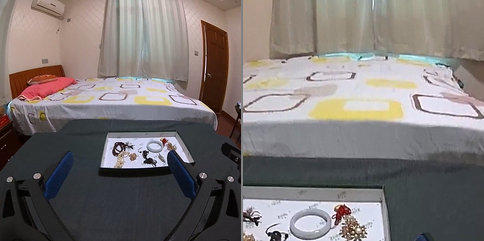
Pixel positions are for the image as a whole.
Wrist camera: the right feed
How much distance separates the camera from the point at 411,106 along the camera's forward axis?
0.806m

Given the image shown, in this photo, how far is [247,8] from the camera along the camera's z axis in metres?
1.996

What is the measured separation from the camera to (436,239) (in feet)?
1.310

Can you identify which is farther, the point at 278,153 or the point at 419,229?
the point at 278,153

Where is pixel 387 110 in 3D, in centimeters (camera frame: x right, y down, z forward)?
(6.6, -2.9, 76.6)

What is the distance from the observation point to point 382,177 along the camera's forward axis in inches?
23.26

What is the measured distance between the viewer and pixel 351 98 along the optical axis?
2.936ft

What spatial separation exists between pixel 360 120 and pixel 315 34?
149.4cm

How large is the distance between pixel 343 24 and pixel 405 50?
482mm

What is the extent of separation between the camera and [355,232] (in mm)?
407

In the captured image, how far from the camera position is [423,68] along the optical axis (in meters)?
1.668

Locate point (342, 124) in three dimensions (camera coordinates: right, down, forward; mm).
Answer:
(-52, 10, 686)

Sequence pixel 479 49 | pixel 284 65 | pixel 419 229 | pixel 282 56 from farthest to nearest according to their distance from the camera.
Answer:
1. pixel 282 56
2. pixel 479 49
3. pixel 284 65
4. pixel 419 229

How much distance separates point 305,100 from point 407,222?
1.920 ft

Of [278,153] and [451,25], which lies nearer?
[278,153]

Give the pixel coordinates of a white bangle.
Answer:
[310, 224]

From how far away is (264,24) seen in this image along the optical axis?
203.9cm

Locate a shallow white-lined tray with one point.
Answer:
[382,225]

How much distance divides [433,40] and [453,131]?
4.601 ft
